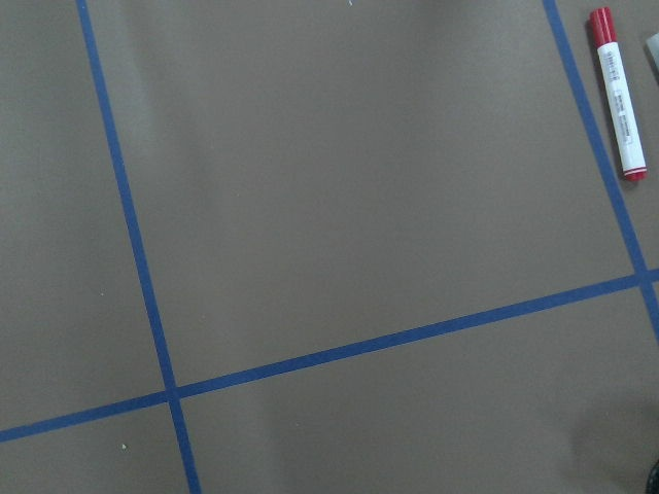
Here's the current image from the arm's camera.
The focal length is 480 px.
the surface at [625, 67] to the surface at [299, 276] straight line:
12.7 inches.
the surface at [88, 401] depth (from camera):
16.6 inches.
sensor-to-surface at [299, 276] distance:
16.1 inches.
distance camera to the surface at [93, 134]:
17.1 inches.
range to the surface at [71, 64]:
17.4 inches.
